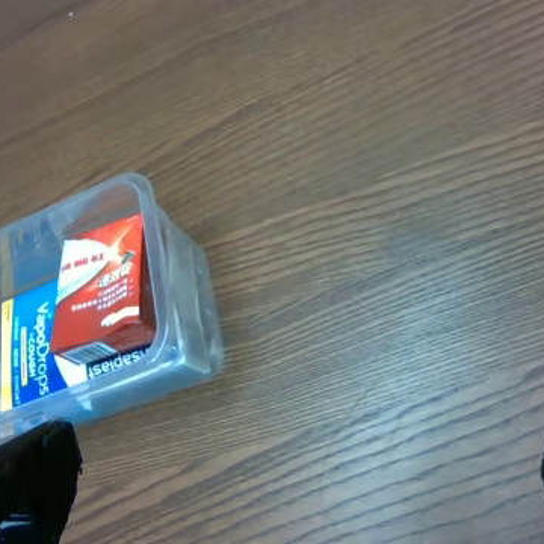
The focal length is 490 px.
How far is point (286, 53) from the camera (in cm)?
45.1
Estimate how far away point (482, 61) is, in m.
0.38
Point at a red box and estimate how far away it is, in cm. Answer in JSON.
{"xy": [105, 324], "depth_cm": 31.0}
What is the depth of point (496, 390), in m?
0.30
